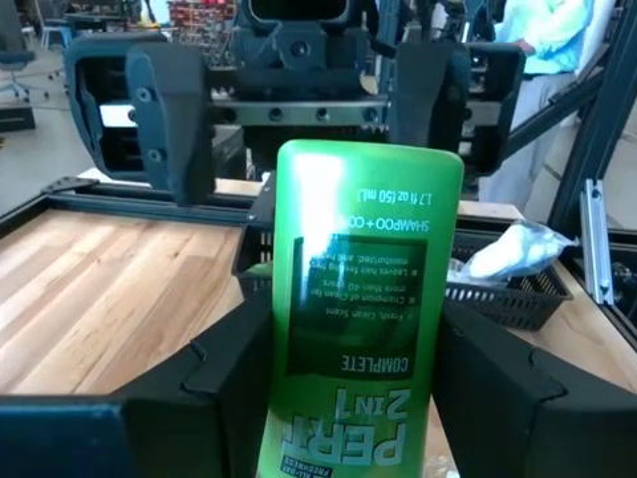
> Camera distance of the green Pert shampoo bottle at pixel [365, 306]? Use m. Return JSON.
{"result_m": 0.088}
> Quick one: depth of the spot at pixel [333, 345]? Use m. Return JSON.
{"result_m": 0.089}
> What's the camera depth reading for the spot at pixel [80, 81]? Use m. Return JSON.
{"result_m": 0.172}
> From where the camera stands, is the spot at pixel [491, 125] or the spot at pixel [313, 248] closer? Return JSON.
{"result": "spot at pixel [313, 248]"}
